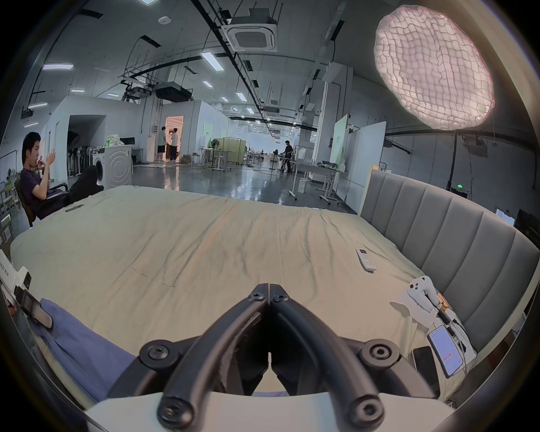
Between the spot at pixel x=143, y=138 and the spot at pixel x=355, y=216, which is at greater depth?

spot at pixel x=143, y=138

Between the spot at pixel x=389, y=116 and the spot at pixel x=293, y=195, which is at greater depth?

spot at pixel x=389, y=116

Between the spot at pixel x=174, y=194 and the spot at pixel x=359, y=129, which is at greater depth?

spot at pixel x=359, y=129

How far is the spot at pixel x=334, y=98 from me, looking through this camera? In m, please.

4.55

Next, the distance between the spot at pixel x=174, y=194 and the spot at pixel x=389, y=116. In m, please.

8.66

